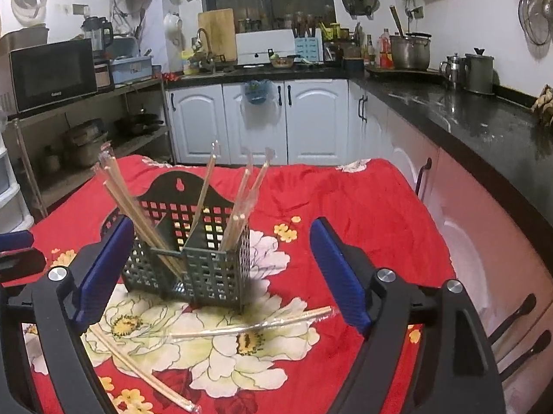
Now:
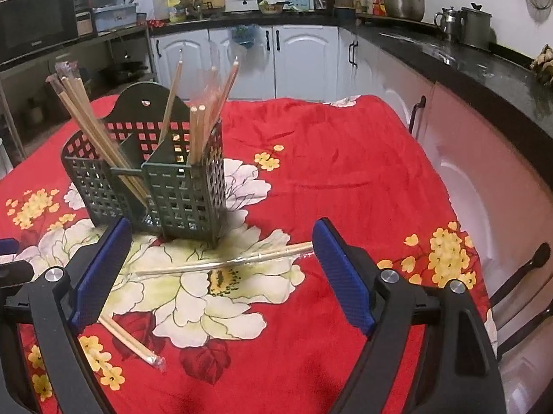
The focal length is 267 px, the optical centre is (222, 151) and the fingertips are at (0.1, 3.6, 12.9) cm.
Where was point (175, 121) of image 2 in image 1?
[207, 206]
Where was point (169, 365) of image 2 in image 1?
[205, 412]
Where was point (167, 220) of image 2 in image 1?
[199, 291]
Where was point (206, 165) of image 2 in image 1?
[239, 251]
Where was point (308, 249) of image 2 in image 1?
[322, 314]
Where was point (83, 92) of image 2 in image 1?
[119, 174]
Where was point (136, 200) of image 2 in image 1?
[171, 272]
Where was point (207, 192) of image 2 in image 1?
[238, 272]
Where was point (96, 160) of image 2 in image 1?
[135, 239]
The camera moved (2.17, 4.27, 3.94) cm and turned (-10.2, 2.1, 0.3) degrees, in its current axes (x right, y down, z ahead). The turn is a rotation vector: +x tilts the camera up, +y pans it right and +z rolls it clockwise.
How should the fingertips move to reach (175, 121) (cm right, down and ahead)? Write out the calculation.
In image 1: (207, 206)
Lens distortion: small
Without the rotation = (207, 206) rotated by (10.2, -2.1, -0.3) degrees = (198, 158)
Parallax in y = 158 - 121 = 37 px
Pixels from centre = 158 - 151 = 7 px
Depth = (focal length * move down - pixels from centre * move ahead) / parallax = (267 * 4.27 - 7 * 3.94) / 37 = (1140.09 - 27.58) / 37 = 1112.51 / 37 = 30.1 cm
Right of the camera = (x - centre x) * depth / focal length = (175 - 222) * 30.1 / 267 = -5.3 cm
Down from the camera = (y - centre y) * depth / focal length = (121 - 151) * 30.1 / 267 = -3.4 cm
Offset = (right, down, depth) - fingertips = (-5.3, -3.4, 30.1) - (0.1, 3.6, 12.9) = (-5.4, -7.0, 17.2) cm
If I closed now, would that point be between the fingertips? no
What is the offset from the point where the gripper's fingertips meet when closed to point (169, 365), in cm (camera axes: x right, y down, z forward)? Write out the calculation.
In image 1: (205, 412)
Lens distortion: too large to triangulate
Depth: about 16.2 cm
Right of the camera: about -4.3 cm
Down from the camera: about 17.5 cm
Offset = (right, down, depth) - fingertips = (-4.3, 17.5, 16.2) - (0.1, 3.6, 12.9) = (-4.4, 13.9, 3.3) cm
If I closed now, would that point be between the fingertips? no
